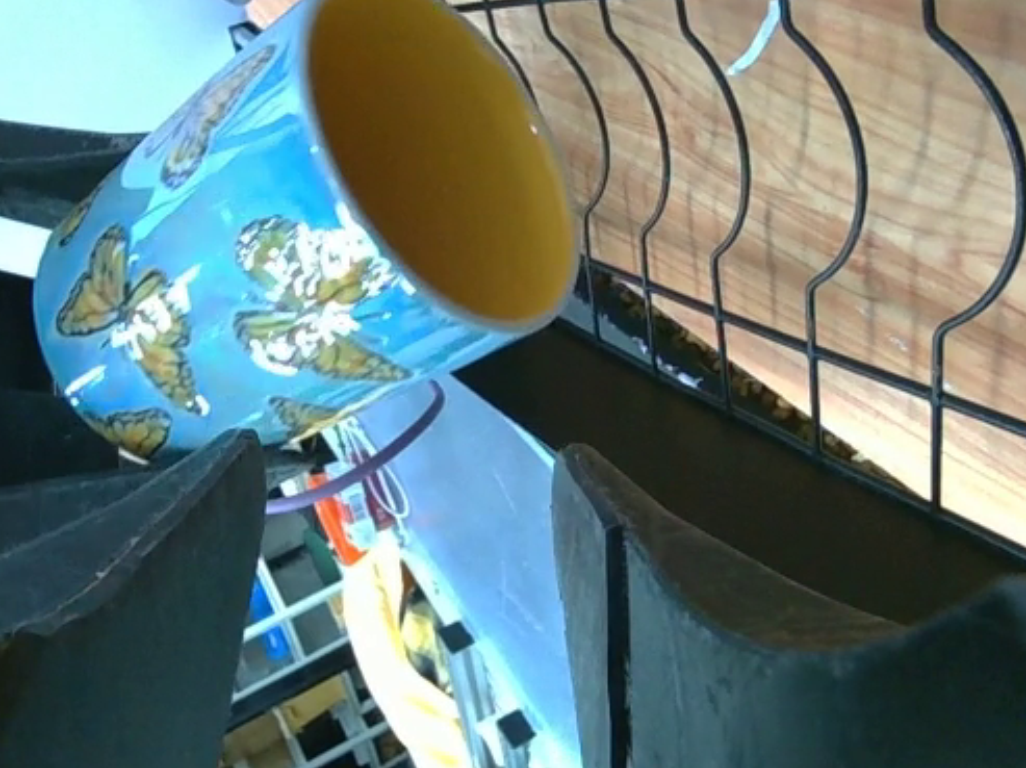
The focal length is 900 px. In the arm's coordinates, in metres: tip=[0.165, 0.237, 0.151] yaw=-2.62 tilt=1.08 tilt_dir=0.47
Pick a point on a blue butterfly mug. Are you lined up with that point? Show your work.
Blue butterfly mug: at (323, 244)
Spot straight below the gripper: (979, 198)
Gap right in the picture ≈ -0.037 m
Gap up in the picture ≈ 0.016 m (as if seen from straight overhead; perspective puts the point's pixel below the landing spot)
Picture right, in the arm's axes = (cos(yaw), sin(yaw)) = (cos(-2.62), sin(-2.62)) = (-0.867, -0.498)
Picture up, in the arm's axes = (-sin(yaw), cos(yaw)) = (0.498, -0.867)
Move = gap right × picture right + gap up × picture up = -0.037 × (-0.867, -0.498) + 0.016 × (0.498, -0.867) = (0.040, 0.005) m
Goal = tip + move = (0.165, 0.237) + (0.040, 0.005) = (0.205, 0.242) m
Length of the move = √(0.040² + 0.005²) = 0.040 m
Lined up (within 0.02 m)? 0.040 ≥ 0.02, so no
